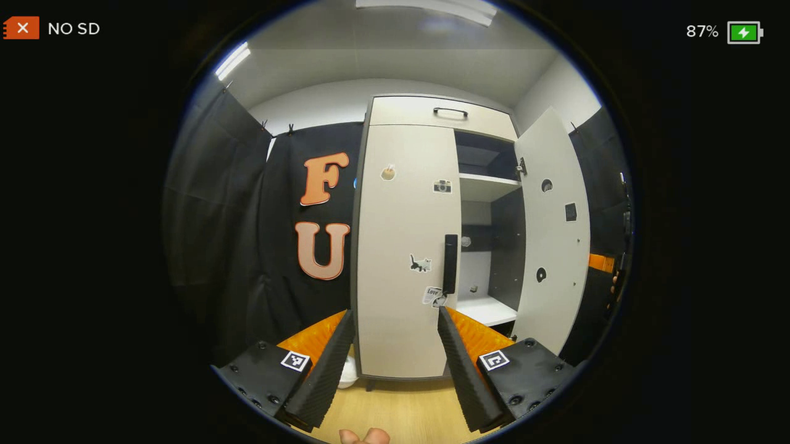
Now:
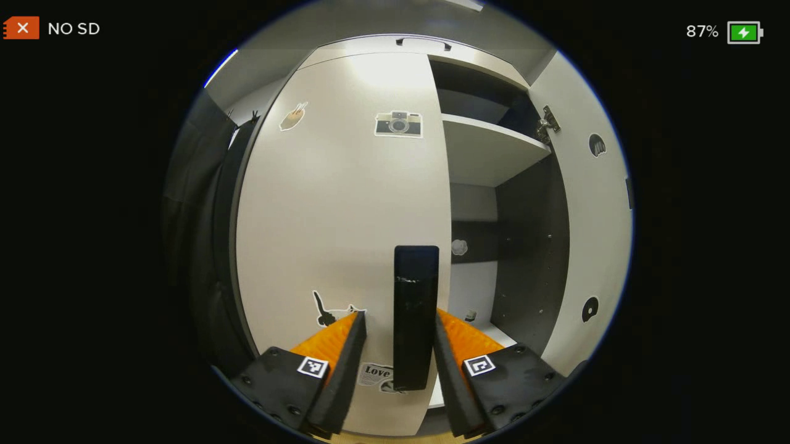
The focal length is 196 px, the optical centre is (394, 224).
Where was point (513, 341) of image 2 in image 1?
[502, 304]
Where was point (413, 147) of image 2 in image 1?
[446, 196]
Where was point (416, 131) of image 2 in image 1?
[447, 187]
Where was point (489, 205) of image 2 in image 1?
[486, 214]
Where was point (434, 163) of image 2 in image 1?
[455, 203]
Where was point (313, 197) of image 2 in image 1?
[405, 216]
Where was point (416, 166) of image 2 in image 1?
[448, 204]
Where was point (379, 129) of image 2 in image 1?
[431, 186]
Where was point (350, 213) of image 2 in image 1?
[422, 223]
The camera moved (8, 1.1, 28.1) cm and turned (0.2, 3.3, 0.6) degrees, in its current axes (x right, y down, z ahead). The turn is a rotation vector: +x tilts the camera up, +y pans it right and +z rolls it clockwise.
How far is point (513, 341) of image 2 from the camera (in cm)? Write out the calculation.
Match in image 1: (502, 304)
Lens distortion: too large to triangulate
Depth by eye ≈ 31.5 cm
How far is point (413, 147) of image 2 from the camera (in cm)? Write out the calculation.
Match in image 1: (446, 196)
Lens distortion: too large to triangulate
Depth by eye ≈ 18.5 cm
